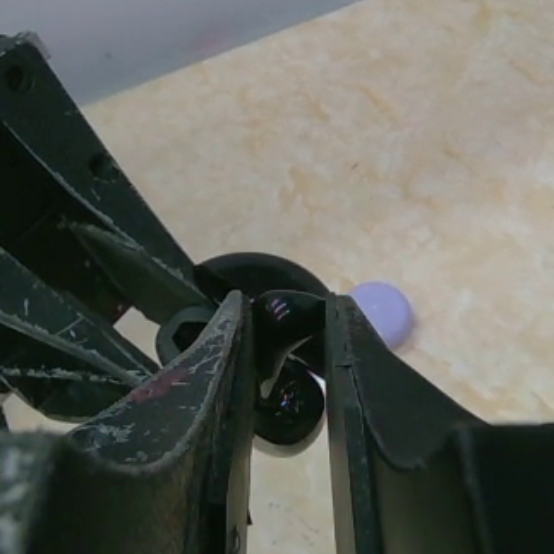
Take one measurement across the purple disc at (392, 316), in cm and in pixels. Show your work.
Physical span ≈ 4.4 cm
Edge pixels: (368, 284), (407, 336)
Apparent span = √((407 - 368)² + (336 - 284)²) = 65 px
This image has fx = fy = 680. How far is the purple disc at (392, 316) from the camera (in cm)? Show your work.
Depth = focal length × physical span / apparent span = 680 × 4.4 / 65 = 46.0 cm
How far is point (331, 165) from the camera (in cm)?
57.2
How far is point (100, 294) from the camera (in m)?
0.23
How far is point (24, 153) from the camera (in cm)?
18.3
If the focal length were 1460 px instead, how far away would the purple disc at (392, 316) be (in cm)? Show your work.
Depth = focal length × physical span / apparent span = 1460 × 4.4 / 65 = 98.8 cm
